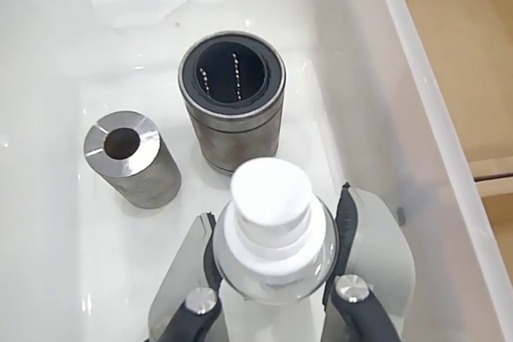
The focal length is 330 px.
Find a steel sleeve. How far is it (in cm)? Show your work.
Pixel: (131, 160)
Opposite edges: (111, 186), (159, 132)
Apparent size = √((159 − 111)² + (186 − 132)²) = 72 px
Real size ≈ 3.6 cm
Distance = focal length × real size / apparent size = 330 × 3.6 / 72 = 16.5 cm
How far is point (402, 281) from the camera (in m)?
0.098
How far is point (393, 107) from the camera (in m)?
0.152
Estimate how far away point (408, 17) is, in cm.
13.9
